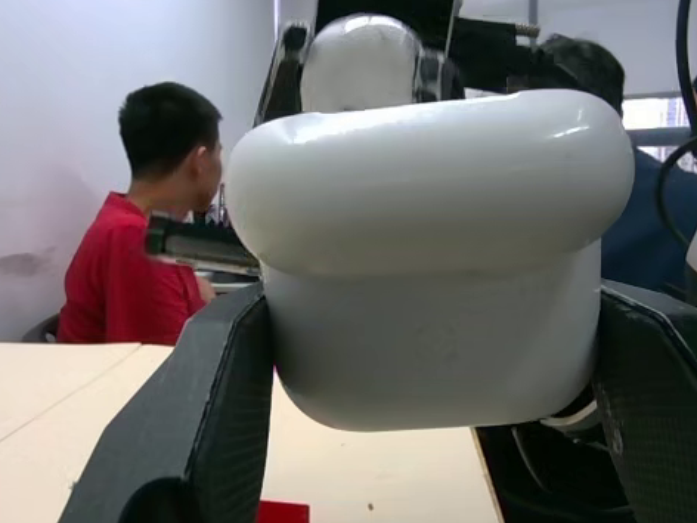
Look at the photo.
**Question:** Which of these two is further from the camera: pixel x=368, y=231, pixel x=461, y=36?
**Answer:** Pixel x=461, y=36.

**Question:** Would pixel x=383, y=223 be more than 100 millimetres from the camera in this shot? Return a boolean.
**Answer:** False

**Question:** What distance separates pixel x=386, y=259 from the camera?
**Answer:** Approximately 78 millimetres.

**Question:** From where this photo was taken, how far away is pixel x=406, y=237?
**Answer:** Approximately 75 millimetres.

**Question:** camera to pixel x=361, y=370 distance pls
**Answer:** Approximately 88 millimetres.

